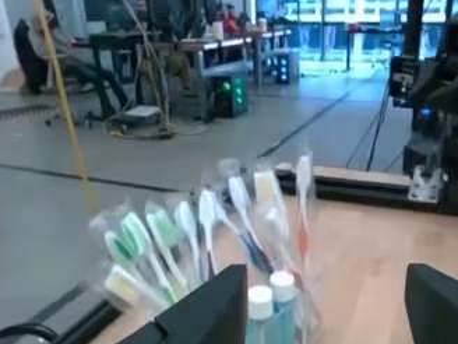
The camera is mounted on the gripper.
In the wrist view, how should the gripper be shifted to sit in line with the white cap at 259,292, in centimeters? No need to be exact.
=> Left 3cm, then down 16cm
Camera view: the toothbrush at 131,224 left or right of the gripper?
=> Left
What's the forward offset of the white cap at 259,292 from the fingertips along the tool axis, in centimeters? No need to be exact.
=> 25cm
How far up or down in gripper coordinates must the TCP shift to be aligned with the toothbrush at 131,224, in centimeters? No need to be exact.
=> Down 8cm
